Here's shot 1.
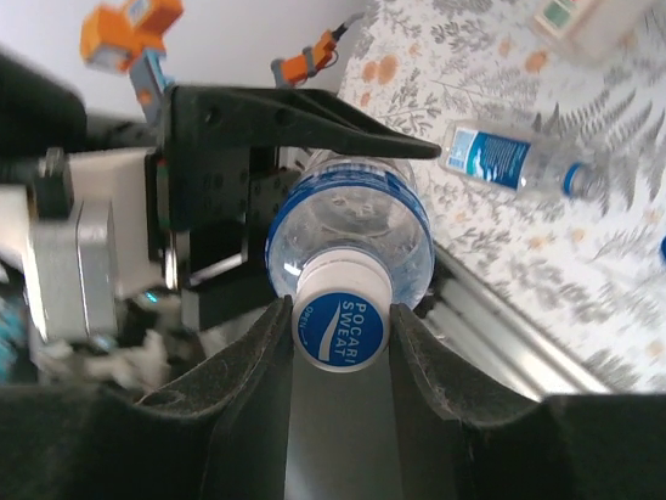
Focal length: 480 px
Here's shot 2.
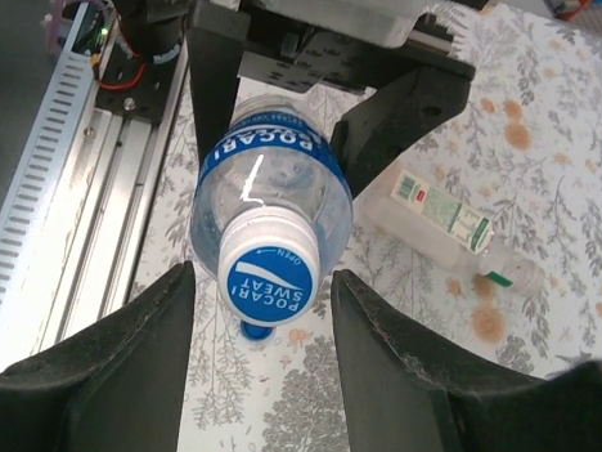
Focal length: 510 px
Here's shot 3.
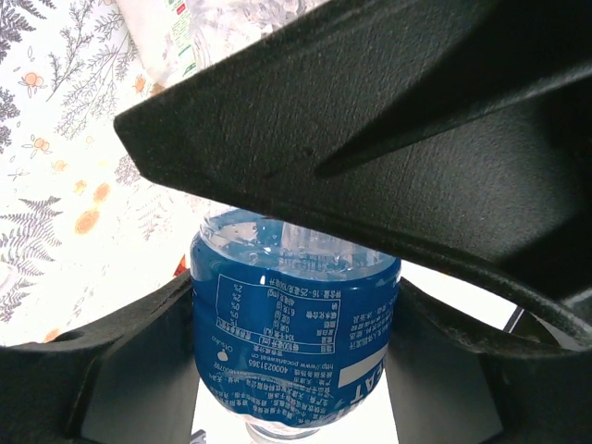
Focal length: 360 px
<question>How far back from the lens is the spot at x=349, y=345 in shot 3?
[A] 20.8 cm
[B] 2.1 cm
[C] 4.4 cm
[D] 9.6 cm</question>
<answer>[D] 9.6 cm</answer>
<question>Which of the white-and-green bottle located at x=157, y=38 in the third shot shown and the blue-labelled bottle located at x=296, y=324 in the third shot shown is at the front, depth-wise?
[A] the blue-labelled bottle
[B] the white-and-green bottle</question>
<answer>[A] the blue-labelled bottle</answer>
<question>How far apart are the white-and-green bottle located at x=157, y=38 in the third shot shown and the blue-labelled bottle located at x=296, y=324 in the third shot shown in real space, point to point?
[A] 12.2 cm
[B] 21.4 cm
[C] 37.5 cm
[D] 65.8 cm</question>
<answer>[C] 37.5 cm</answer>
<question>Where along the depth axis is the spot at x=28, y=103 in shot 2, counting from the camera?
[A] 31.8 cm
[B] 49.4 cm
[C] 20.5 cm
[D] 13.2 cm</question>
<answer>[B] 49.4 cm</answer>
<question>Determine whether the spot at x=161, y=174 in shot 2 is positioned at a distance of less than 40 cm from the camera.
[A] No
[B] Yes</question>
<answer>[A] No</answer>
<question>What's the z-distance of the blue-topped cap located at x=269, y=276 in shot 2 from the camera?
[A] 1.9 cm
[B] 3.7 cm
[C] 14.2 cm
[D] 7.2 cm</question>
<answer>[C] 14.2 cm</answer>
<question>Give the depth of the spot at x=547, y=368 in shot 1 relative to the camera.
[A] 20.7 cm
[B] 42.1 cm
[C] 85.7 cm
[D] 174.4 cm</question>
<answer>[B] 42.1 cm</answer>
